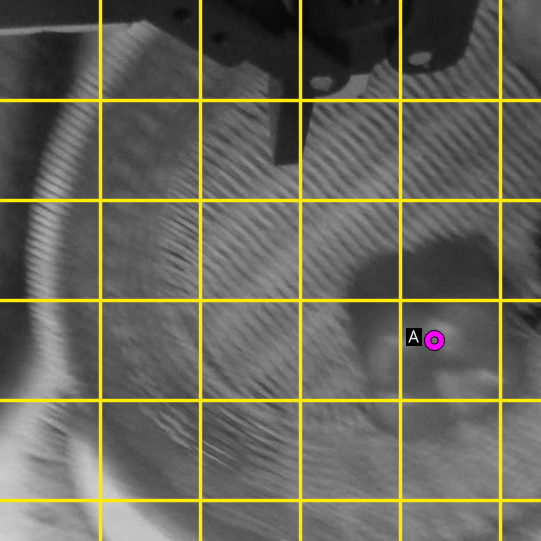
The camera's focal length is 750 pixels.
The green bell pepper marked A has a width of 5.8 centimeters.
